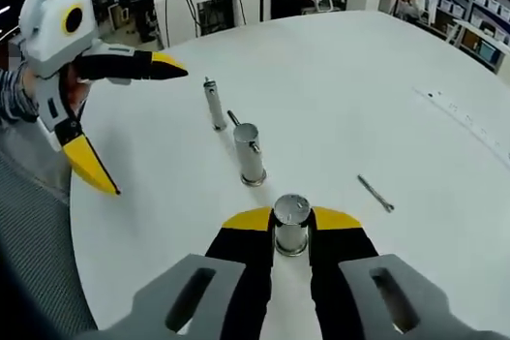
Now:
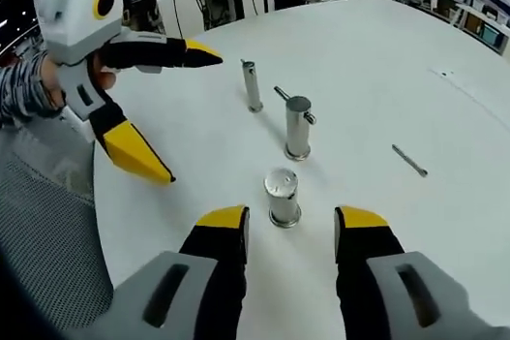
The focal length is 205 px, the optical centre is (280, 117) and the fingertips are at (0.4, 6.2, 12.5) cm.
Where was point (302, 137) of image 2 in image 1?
[255, 163]
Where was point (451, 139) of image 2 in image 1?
[427, 169]
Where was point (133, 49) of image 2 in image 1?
[102, 62]
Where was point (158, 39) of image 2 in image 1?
[126, 52]
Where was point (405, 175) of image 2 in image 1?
[369, 208]
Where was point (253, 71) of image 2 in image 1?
[213, 91]
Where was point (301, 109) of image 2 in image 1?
[246, 139]
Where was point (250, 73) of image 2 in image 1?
[210, 92]
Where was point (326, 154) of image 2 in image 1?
[283, 181]
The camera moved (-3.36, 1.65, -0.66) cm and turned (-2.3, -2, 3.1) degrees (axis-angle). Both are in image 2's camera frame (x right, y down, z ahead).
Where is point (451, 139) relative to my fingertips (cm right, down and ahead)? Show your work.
Same point in image 1: (427, 169)
Lens distortion: too large to triangulate
Depth by eye ≈ 19.7 cm
Right of the camera ≈ 22.3 cm
Down from the camera ≈ 2.9 cm
From the fingertips = (right, down, depth) − fingertips = (22.3, 2.9, 19.7) − (0.4, 6.2, 12.5) = (21.9, -3.3, 7.2) cm
Between the fingers? no
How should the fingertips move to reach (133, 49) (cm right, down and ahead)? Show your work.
Same point in image 1: (102, 62)
Lens distortion: too large to triangulate
Depth by eye ≈ 15.2 cm
Right of the camera ≈ -14.2 cm
Down from the camera ≈ -6.5 cm
From the fingertips = (right, down, depth) − fingertips = (-14.2, -6.5, 15.2) − (0.4, 6.2, 12.5) = (-14.6, -12.7, 2.7) cm
Between the fingers? no
